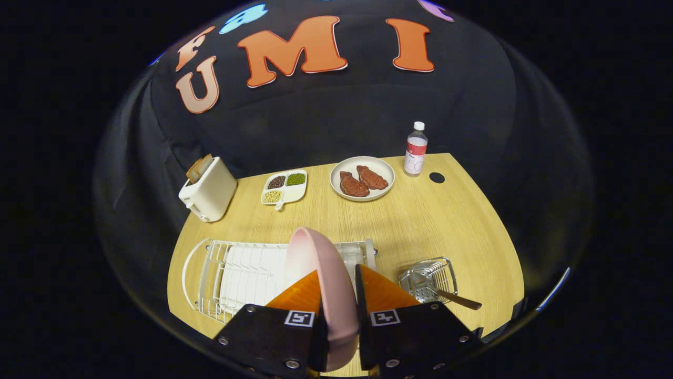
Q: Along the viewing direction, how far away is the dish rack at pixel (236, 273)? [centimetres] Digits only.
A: 32.7
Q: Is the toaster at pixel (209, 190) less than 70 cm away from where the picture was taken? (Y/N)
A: Y
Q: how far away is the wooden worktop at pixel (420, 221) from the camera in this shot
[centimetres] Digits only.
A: 39.4
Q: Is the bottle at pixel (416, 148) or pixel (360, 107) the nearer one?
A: bottle at pixel (416, 148)
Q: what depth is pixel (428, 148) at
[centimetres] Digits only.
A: 62.2
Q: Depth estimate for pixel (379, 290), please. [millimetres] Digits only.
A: 95
